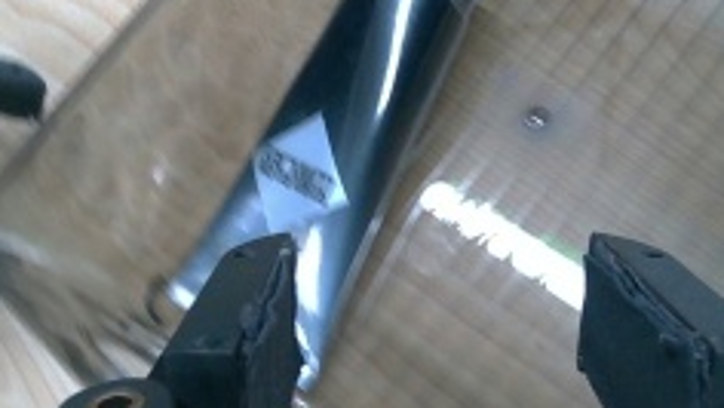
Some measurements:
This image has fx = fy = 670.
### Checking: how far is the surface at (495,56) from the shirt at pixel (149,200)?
Not in frame

